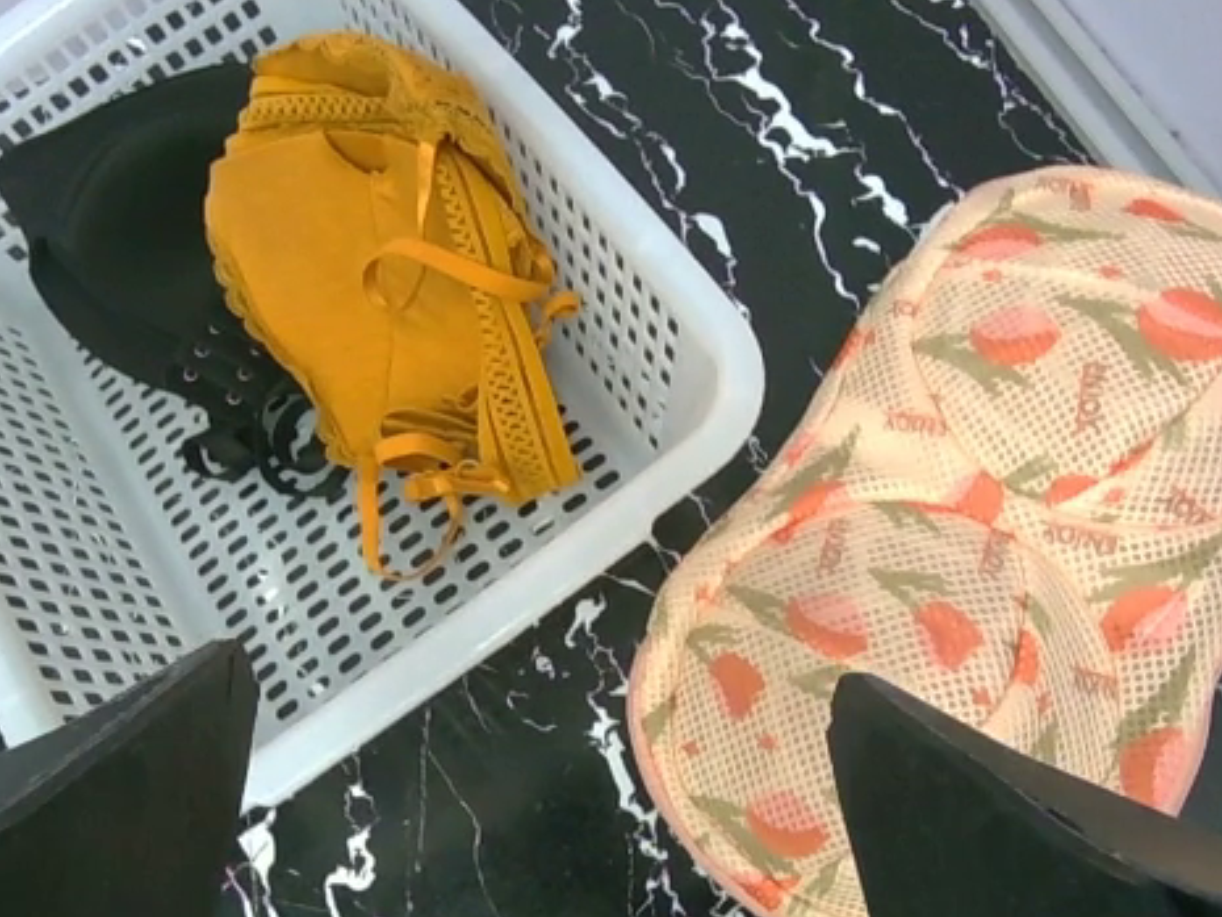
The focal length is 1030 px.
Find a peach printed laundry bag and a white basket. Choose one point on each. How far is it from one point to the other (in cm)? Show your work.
Peach printed laundry bag: pixel (1089, 416), depth ≈ 33.6 cm
White basket: pixel (85, 555), depth ≈ 41.4 cm
Gap in the image plane ≈ 36.7 cm
Depth gap = 41.4 − 33.6 = 7.8 cm
Total distance = √(gap in the image plane² + depth gap²) = √(36.7² + 7.8²) = 37.5 cm
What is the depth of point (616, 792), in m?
0.38
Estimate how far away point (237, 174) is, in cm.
39.3
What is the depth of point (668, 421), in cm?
37.0
